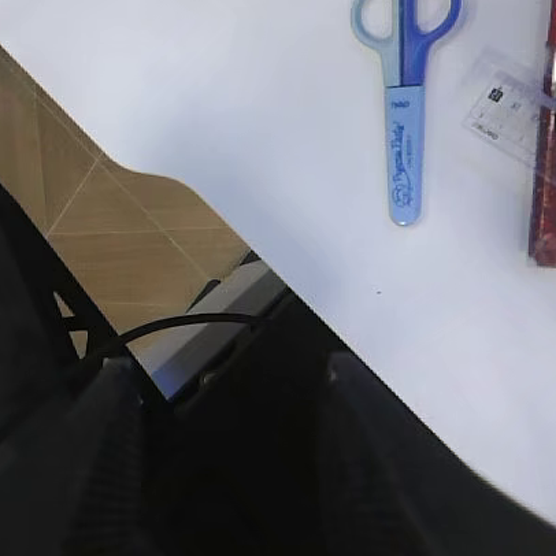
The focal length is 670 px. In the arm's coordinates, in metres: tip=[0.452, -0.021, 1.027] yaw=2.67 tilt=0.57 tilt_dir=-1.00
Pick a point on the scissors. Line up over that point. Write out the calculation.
Scissors: pixel (403, 51)
Where the gripper would land: (453, 222)
Error right in the image ≈ -0.027 m
Error up in the image ≈ 0.083 m
Image right, in the arm's axes = (cos(yaw), sin(yaw)) = (cos(2.67), sin(2.67)) = (-0.891, 0.454)
Image up, in the arm's axes = (-sin(yaw), cos(yaw)) = (-0.454, -0.891)
Move = error right · image right + error up · image up = -0.027 · (-0.891, 0.454) + 0.083 · (-0.454, -0.891) = (-0.014, -0.086) m
Goal = tip + move = (0.452, -0.021) + (-0.014, -0.086) = (0.438, -0.107) m
Length of the move = √((-0.014)² + (-0.086)²) = 0.087 m
Lined up already (within 0.02 m)? 0.087 ≥ 0.02, so no
